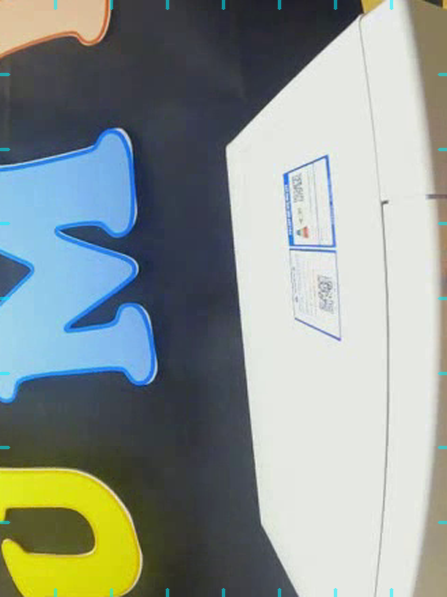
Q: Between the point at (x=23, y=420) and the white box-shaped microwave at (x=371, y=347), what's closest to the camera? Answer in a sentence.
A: For the point at (x=23, y=420) versus the white box-shaped microwave at (x=371, y=347), closer to the camera is the white box-shaped microwave at (x=371, y=347).
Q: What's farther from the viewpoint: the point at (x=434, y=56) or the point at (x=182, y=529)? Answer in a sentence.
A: As for the point at (x=434, y=56) and the point at (x=182, y=529), the farther away is the point at (x=182, y=529).
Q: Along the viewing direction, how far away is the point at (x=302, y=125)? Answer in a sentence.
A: Judging by eye, the point at (x=302, y=125) is 0.204 m from the camera.
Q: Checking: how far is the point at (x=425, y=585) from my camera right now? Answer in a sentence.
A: Along the camera's viewing axis, the point at (x=425, y=585) is 0.147 m out.
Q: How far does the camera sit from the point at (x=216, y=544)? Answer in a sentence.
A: The range from the camera to the point at (x=216, y=544) is 0.628 m.
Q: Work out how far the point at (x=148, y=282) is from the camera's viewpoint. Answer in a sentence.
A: The z-distance from the camera to the point at (x=148, y=282) is 0.565 m.
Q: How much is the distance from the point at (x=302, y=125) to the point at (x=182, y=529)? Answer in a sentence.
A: The real-world distance between the point at (x=302, y=125) and the point at (x=182, y=529) is approximately 0.615 m.
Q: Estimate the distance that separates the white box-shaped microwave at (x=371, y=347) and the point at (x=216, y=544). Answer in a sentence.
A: From the white box-shaped microwave at (x=371, y=347) to the point at (x=216, y=544) it is 0.598 m.
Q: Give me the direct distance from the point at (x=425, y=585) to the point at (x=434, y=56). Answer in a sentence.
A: The straight-line distance between the point at (x=425, y=585) and the point at (x=434, y=56) is 0.213 m.
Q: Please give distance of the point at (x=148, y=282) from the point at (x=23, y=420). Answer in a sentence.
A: The distance from the point at (x=148, y=282) to the point at (x=23, y=420) is 0.298 m.
